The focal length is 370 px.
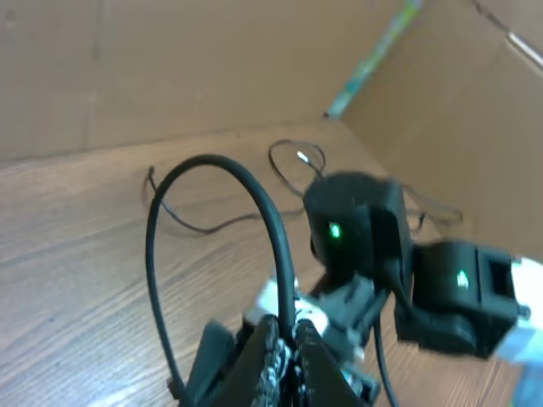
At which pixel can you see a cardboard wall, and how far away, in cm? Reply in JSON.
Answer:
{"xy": [494, 103], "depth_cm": 82.1}

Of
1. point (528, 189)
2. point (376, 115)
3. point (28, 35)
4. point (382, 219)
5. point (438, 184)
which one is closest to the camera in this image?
point (382, 219)

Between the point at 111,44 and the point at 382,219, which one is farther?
the point at 111,44

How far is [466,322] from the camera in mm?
246

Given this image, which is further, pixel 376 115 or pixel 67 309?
pixel 376 115

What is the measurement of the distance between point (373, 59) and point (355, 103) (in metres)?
0.136

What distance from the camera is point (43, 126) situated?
564mm

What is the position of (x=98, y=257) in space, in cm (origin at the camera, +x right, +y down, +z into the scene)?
(-24.8, 7.8, 54.2)

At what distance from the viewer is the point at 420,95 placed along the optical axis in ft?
3.096

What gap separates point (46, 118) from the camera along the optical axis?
55.8 centimetres

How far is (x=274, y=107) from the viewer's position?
902mm

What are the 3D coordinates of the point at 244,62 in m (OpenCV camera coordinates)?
(-0.050, -0.272, 0.714)

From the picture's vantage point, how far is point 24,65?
1.580 ft

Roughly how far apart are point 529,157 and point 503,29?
0.289 meters

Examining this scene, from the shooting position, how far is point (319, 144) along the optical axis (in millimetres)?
995

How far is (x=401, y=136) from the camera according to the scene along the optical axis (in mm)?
1012

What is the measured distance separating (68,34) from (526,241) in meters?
0.991

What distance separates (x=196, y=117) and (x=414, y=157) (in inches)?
23.71
